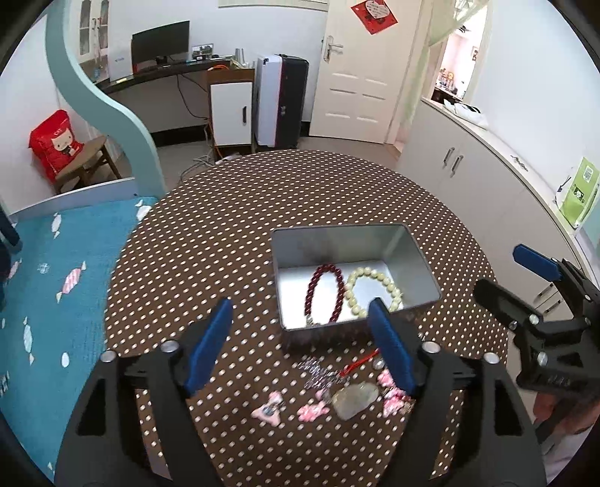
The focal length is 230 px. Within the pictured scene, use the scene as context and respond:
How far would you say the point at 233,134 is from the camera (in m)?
1.418

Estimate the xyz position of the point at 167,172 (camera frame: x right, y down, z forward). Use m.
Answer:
(-1.040, -0.543, 1.537)

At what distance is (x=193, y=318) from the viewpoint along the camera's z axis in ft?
0.674

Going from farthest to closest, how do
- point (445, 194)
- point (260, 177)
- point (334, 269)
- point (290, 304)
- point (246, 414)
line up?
point (445, 194) → point (260, 177) → point (334, 269) → point (290, 304) → point (246, 414)

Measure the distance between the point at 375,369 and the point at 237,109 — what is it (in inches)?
60.84

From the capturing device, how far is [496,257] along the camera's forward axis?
2.271 feet

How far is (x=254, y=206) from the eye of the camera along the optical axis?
319 mm

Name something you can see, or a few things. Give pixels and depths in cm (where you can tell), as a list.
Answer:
- pale stone pendant (354, 401): 16.3 cm
- dark red bead bracelet (325, 294)
- cream bead bracelet (373, 290)
- red cord (362, 362)
- silver tin box (285, 322)
- blue cover (56, 270)

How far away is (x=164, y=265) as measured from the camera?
0.241 metres

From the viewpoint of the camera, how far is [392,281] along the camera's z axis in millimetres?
253

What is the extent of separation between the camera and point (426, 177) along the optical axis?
1082 millimetres

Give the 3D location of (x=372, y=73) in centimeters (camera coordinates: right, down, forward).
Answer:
(64.8, -151.8, 159.1)

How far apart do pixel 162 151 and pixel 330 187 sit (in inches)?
81.26

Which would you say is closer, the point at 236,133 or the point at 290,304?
the point at 290,304

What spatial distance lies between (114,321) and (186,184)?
243 millimetres

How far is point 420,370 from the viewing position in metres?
0.062

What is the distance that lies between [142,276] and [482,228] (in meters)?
1.119

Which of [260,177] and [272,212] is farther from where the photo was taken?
[260,177]
